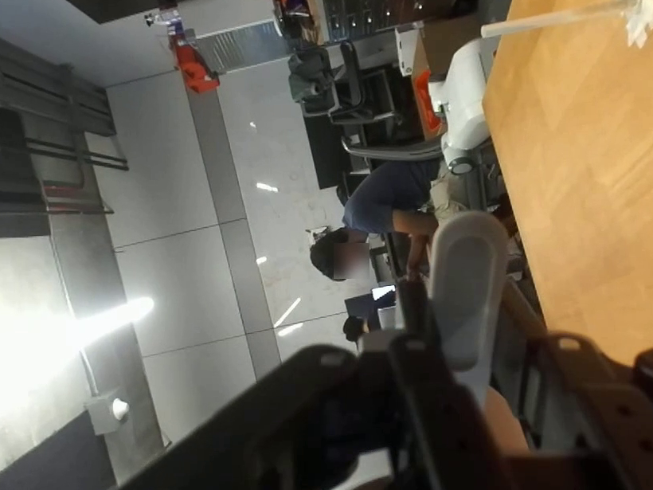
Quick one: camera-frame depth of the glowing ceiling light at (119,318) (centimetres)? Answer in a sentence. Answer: The distance between the lens and the glowing ceiling light at (119,318) is 550.1 centimetres.
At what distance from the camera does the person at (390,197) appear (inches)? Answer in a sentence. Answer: Looking through the camera, the person at (390,197) is about 108.6 inches away.
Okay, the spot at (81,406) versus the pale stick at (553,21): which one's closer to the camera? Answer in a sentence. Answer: Weighing the spot at (81,406) against the pale stick at (553,21) for camera distance, the nearer is the pale stick at (553,21).
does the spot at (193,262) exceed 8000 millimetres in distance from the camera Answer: no
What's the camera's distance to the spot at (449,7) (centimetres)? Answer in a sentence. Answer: The spot at (449,7) appears at a camera distance of 336.9 centimetres.
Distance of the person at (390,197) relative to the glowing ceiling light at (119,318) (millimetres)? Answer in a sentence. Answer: The distance from the glowing ceiling light at (119,318) to the person at (390,197) is 3643 millimetres.
